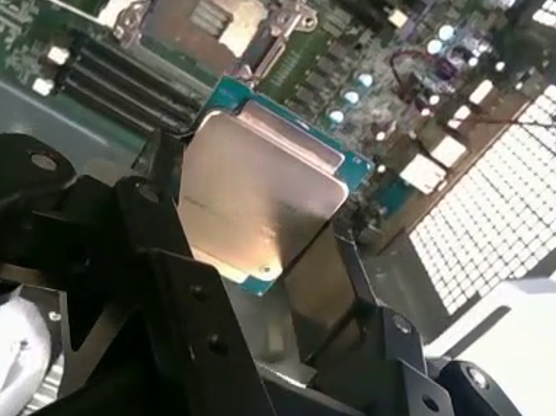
Between the spot at (444, 265) and the spot at (259, 216), the more distant from the lens is the spot at (444, 265).
The distance from the spot at (523, 38) to the spot at (444, 265) is thirteen centimetres.
Along the optical axis, the spot at (523, 38) lies beyond the spot at (363, 371) by twenty-two centimetres.
Between the spot at (152, 258) and the spot at (553, 122), the more distant from the lens is the spot at (553, 122).
In this image, the depth of the spot at (262, 274) is roughly sixteen centimetres.
Straight-line distance, the spot at (363, 371) to the spot at (553, 122): twenty-three centimetres.
Taking depth into account, the spot at (259, 216) and the spot at (262, 274) are two centimetres apart.
